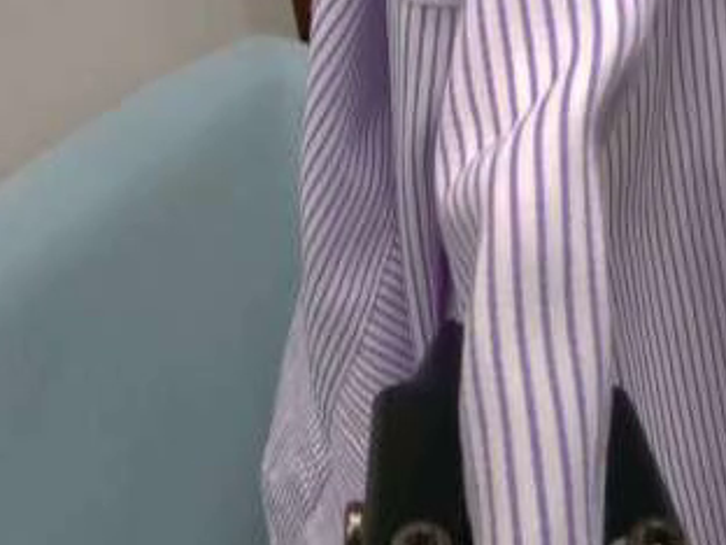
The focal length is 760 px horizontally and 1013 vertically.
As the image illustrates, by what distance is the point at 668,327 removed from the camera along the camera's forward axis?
161 millimetres

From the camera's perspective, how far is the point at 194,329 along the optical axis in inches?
28.95

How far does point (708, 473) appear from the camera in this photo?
0.532 ft

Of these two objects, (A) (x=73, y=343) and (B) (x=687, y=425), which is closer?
(B) (x=687, y=425)

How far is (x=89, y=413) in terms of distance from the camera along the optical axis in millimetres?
631

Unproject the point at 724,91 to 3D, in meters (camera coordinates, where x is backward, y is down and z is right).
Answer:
(-0.155, -0.028, 0.075)

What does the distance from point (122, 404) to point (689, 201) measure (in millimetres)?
582

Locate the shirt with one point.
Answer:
[536, 278]

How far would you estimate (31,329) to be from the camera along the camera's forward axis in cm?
59.2

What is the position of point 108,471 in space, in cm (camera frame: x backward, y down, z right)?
(-64.5, 12.8, -21.6)

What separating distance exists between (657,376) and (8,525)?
1.757ft

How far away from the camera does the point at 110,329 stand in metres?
0.654

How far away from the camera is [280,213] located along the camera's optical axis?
84.9 cm

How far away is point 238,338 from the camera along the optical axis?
79.0 centimetres

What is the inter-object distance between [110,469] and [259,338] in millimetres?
212

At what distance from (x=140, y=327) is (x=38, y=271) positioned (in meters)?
0.100
